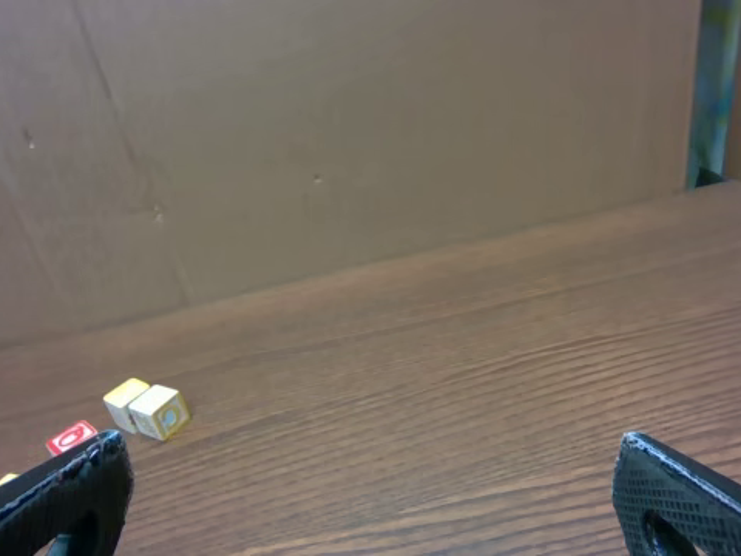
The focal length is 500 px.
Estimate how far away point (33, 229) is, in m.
0.58
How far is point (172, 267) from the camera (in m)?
0.61
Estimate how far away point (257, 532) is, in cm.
30.8
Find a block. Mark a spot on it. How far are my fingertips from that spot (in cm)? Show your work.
Where the fingertips would meet: at (368, 459), depth ≈ 9.5 cm
Block: at (159, 410), depth ≈ 39.6 cm
Forward = object depth - fingertip depth = 39.6 - 9.5 = 30.1 cm
Right of the fingertips ≈ -16.6 cm
Down from the fingertips ≈ 7.2 cm
Total distance = sqrt(forward^2 + right^2 + down^2) = sqrt(30.1^2 + (-16.6)^2 + 7.2^2) = 35.1 cm
